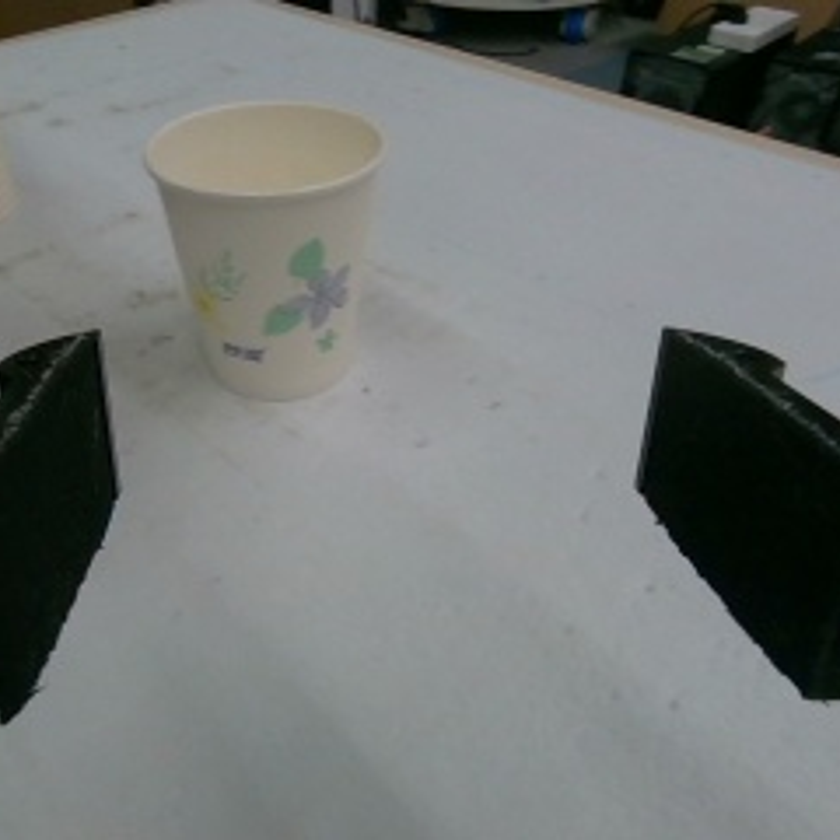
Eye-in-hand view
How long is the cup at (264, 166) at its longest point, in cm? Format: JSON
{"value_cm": 9.9}
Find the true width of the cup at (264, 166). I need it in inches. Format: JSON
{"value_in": 2.3}
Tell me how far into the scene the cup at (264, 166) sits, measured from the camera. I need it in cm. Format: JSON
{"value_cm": 26.4}
